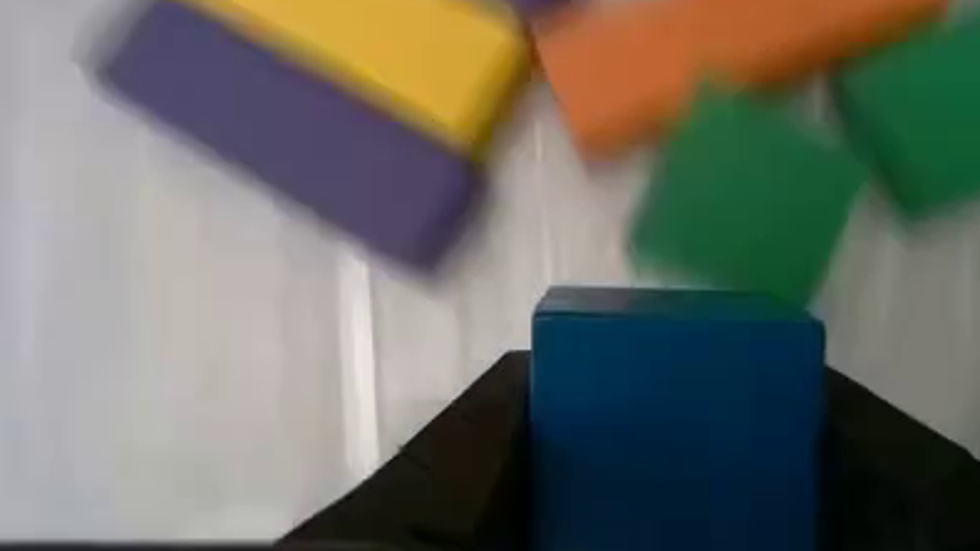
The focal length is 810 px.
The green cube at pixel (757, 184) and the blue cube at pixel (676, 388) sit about 5 cm from each other.
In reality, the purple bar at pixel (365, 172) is 2 cm wide.
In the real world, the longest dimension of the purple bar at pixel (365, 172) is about 8 cm.
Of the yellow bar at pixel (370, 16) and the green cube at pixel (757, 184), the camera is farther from the yellow bar.
